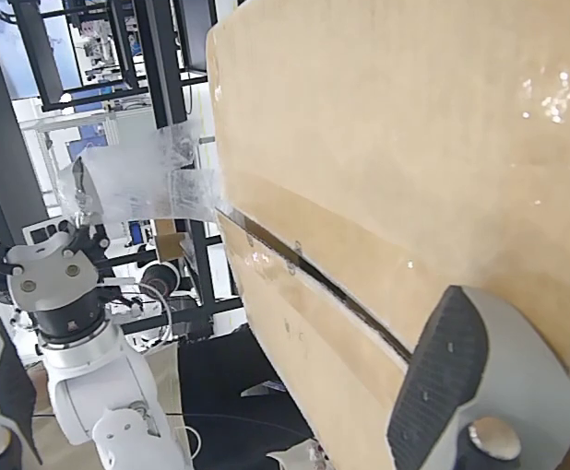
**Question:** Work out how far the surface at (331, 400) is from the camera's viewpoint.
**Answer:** 215 mm.

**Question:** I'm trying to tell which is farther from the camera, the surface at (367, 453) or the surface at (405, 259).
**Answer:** The surface at (367, 453).

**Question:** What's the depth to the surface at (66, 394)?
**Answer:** 406 mm.

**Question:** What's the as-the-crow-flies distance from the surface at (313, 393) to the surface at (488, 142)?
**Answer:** 183 mm.

